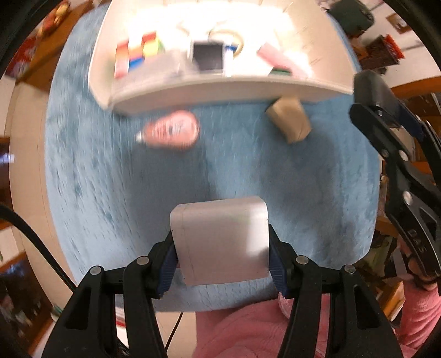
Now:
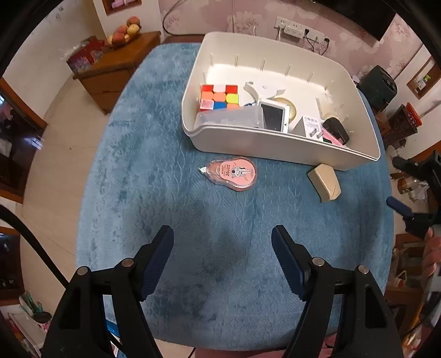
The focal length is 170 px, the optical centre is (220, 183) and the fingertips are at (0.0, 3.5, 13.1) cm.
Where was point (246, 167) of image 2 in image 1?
[185, 122]
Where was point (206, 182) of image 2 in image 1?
[147, 148]
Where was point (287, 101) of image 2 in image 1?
[230, 32]
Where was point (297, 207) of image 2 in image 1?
[258, 152]
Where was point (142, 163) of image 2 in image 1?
[83, 150]
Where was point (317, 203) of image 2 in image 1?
[282, 144]
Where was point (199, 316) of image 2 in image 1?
[183, 284]
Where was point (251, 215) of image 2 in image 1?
[203, 173]
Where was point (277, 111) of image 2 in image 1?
[215, 48]
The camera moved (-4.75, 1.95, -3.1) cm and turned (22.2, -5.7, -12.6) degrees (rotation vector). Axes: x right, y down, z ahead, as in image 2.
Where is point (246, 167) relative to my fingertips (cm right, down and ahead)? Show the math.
Match in image 1: (185, 122)
Lens distortion: small
Without the rotation = (185, 122) rotated by (-22.2, 5.7, 12.6) degrees = (210, 186)
Disparity in x = 210 - 246 = -36 px
Pixels from centre = 210 - 220 = -10 px
Depth = (focal length × move right - pixels from centre × move ahead) / disparity = (170 × (-4.75) - (-10) × (-3.1)) / (-36) = (-807.5 - 31) / (-36) = -838.5 / (-36) = 23.3 cm
Right of the camera = (x - centre x) × depth / focal length = (246 - 220) × 23.3 / 170 = 3.6 cm
Down from the camera = (y - centre y) × depth / focal length = (167 - 183) × 23.3 / 170 = -2.2 cm
Offset = (right, down, depth) - fingertips = (3.6, -2.2, 23.3) - (0.0, 3.5, 13.1) = (3.6, -5.7, 10.2) cm
Between the fingers? no
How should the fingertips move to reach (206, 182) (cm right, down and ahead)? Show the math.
Match in image 1: (147, 148)
Lens distortion: too large to triangulate
Depth ≈ 23.4 cm
Right of the camera = (x - centre x) × depth / focal length = (206 - 220) × 23.4 / 170 = -1.9 cm
Down from the camera = (y - centre y) × depth / focal length = (182 - 183) × 23.4 / 170 = -0.1 cm
Offset = (right, down, depth) - fingertips = (-1.9, -0.1, 23.4) - (0.0, 3.5, 13.1) = (-1.9, -3.6, 10.3) cm
Between the fingers? no
